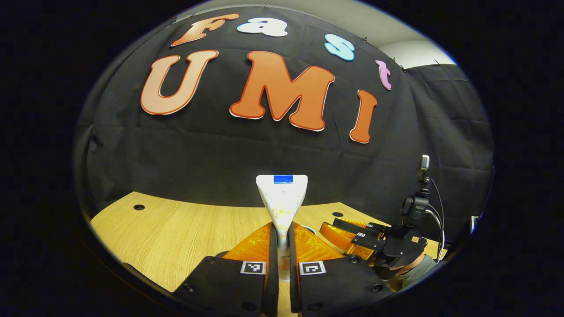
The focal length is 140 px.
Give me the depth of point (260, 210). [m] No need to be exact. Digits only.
0.62
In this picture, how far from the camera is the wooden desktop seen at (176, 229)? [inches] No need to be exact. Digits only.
13
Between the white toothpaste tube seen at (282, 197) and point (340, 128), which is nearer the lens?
white toothpaste tube seen at (282, 197)
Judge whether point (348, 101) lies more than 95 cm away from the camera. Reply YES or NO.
NO
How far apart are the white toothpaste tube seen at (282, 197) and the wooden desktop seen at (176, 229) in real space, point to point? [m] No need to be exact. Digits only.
0.47
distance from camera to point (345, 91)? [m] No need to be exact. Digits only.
0.53
